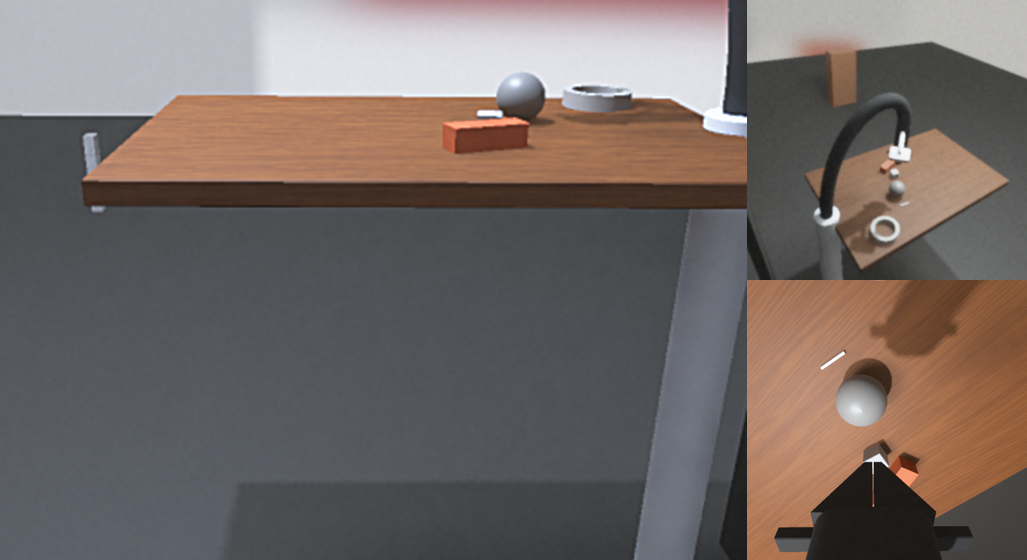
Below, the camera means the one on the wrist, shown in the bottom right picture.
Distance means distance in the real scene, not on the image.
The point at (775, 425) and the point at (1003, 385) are 34.6 cm apart.
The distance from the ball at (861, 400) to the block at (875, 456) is 11.1 cm.
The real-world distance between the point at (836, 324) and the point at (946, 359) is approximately 15.1 cm.
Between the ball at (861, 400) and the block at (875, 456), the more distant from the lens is the block.
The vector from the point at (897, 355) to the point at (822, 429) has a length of 15.7 cm.
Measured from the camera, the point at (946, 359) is 27.6 cm away.
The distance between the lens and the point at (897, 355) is 26.7 cm.
